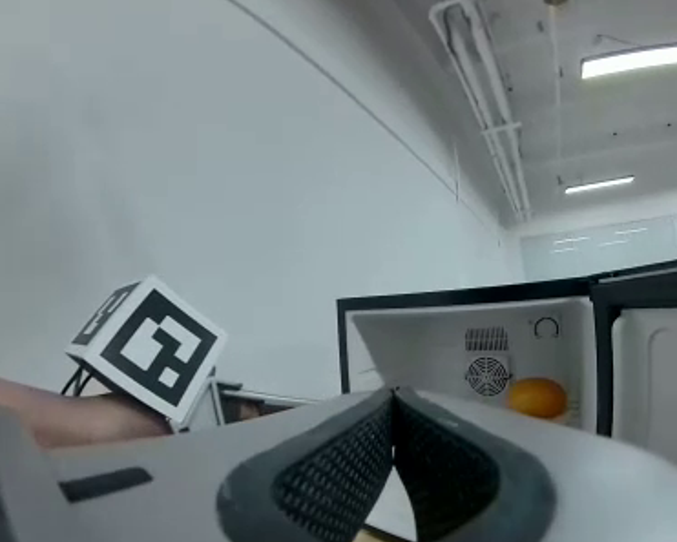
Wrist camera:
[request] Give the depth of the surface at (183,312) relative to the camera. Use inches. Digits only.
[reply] 6.4
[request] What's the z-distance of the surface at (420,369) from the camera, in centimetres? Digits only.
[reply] 57.3
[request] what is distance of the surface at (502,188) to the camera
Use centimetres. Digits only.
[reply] 323.5
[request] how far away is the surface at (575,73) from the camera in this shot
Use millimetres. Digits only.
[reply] 1589
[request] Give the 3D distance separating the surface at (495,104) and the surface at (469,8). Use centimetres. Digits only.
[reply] 94.5
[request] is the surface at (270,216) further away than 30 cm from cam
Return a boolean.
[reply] True
